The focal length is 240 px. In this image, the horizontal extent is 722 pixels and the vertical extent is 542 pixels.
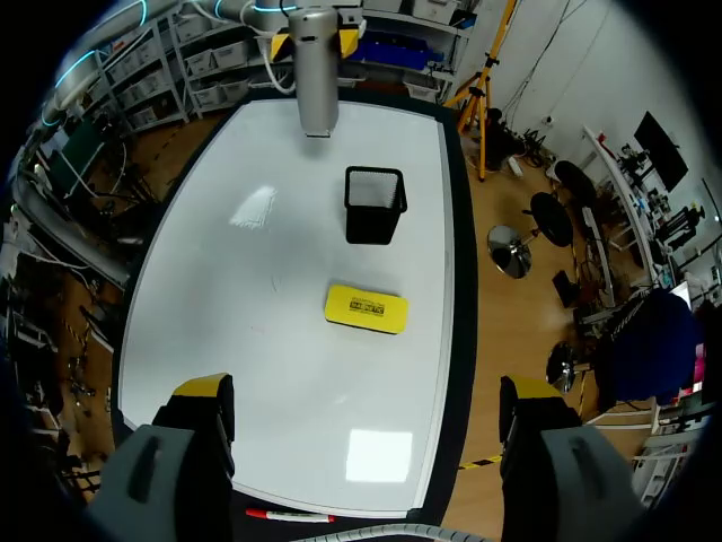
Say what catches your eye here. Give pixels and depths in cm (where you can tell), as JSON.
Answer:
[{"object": "hanging probe", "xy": [315, 79], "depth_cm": 19.7}, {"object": "eraser", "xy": [363, 308], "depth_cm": 31.5}, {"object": "cup", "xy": [375, 206]}]

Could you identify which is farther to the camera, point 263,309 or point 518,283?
point 518,283

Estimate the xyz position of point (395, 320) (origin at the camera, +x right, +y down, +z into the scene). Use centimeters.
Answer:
(3.8, 5.8, 31.2)

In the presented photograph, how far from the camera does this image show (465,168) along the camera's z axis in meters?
0.475

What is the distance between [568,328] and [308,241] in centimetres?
180.6

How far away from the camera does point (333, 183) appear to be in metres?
0.416

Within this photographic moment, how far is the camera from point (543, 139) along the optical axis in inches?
71.69

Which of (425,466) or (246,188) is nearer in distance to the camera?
(425,466)

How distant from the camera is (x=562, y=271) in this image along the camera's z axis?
135.5cm

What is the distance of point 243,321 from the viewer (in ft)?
1.035

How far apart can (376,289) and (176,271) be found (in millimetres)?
358

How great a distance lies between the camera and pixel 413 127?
50.9cm

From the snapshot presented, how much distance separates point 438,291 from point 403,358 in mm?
117

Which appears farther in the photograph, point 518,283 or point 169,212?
point 518,283

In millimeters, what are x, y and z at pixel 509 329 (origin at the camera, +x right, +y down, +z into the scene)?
(830, 306, 1186)

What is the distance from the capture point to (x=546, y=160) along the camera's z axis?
6.135ft

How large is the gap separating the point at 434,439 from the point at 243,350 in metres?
0.311

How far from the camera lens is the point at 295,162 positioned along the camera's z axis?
430 mm
